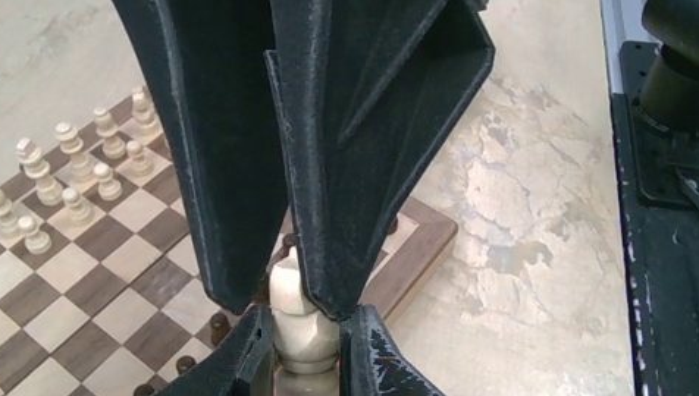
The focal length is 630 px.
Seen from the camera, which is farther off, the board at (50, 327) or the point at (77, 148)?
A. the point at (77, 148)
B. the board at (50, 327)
A

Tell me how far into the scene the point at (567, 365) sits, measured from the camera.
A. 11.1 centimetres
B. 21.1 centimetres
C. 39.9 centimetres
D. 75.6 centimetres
C

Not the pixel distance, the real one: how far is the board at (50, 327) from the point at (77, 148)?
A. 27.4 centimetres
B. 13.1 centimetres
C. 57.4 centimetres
B

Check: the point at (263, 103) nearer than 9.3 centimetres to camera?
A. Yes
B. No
B

